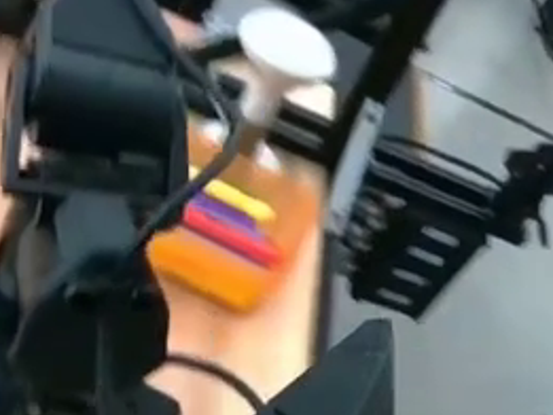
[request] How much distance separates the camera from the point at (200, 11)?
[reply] About 1063 millimetres.
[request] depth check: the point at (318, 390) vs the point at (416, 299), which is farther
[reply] The point at (416, 299).
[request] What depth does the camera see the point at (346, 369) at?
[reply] About 86 millimetres.
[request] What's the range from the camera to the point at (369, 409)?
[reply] About 77 millimetres.
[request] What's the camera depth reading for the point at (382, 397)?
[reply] About 84 millimetres.
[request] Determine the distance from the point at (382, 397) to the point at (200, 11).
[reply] About 1033 millimetres.
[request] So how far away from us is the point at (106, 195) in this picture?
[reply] About 347 millimetres.
